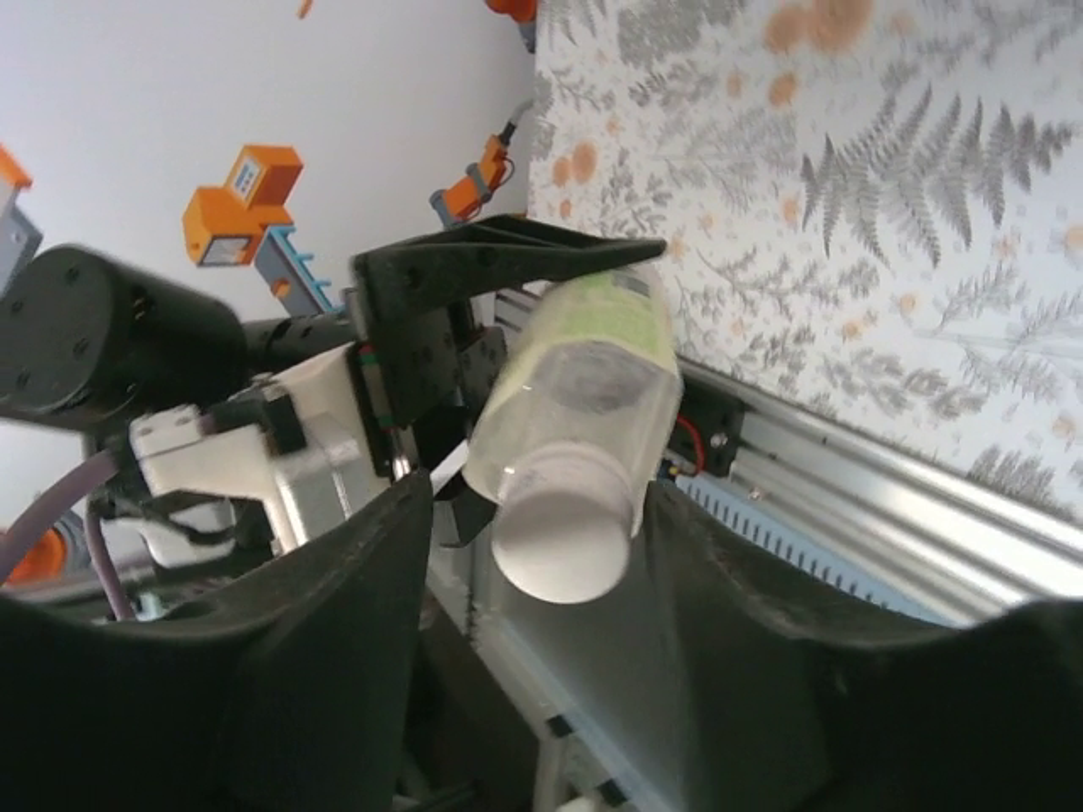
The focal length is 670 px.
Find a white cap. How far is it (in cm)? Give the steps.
Pixel: (566, 515)
Edges: (552, 601), (575, 443)
Span in pixels = sqrt((575 - 552)**2 + (601 - 443)**2) = 160 px
Actual span ~ 3.4 cm
Distance from the camera = focal length * actual span / span in pixels = 670 * 3.4 / 160 = 14.2 cm
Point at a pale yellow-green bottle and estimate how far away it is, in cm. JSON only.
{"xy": [572, 430], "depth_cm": 16.5}
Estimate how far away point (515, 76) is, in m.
0.768
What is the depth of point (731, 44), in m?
0.488
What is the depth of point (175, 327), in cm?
23.2
